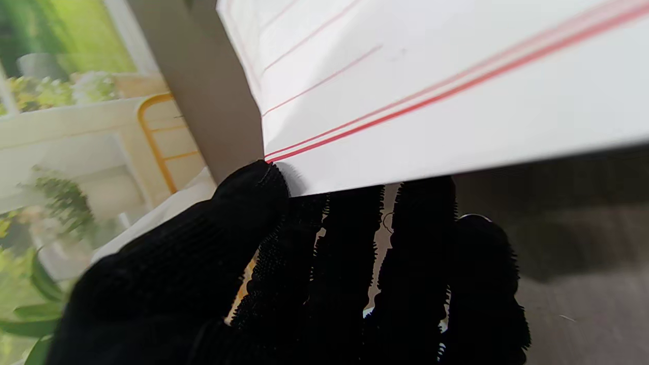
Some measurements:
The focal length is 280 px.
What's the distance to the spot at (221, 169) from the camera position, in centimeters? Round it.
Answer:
42 cm or so.
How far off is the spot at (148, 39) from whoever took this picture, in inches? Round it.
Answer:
Close to 18 in.
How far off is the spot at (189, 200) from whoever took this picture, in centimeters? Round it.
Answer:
About 45 cm.
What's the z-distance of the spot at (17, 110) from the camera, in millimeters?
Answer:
376 mm.
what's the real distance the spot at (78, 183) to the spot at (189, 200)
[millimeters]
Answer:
The distance is about 146 mm.
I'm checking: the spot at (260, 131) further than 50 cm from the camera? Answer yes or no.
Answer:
no
